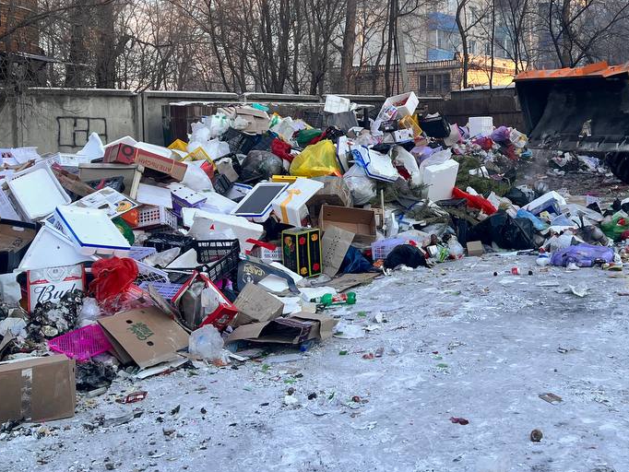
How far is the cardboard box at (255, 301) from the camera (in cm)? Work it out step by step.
Endpoints: (233, 303), (283, 303)
Real size ~ 32.4 cm
Size in the image = 283 - 233 = 50 px
Focal length ~ 790 px
Distance from the camera = focal length * real size / size in the image = 790 * 32.4 / 50 = 511.9 cm
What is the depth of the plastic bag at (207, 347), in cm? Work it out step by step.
Endpoints: (207, 324), (207, 363)
Real size ~ 23.2 cm
Size in the image = 363 - 324 = 39 px
Distance from the camera = focal length * real size / size in the image = 790 * 23.2 / 39 = 469.9 cm
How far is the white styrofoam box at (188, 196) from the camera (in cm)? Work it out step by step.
Endpoints: (170, 196), (206, 196)
Real size ~ 35.0 cm
Size in the image = 206 - 170 = 36 px
Distance from the camera = focal length * real size / size in the image = 790 * 35.0 / 36 = 768.1 cm
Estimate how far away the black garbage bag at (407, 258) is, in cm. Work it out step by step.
Endpoints: (383, 261), (426, 258)
Real size ~ 39.0 cm
Size in the image = sqrt((426 - 383)**2 + (261 - 258)**2) = 43 px
Distance from the camera = focal length * real size / size in the image = 790 * 39.0 / 43 = 716.5 cm
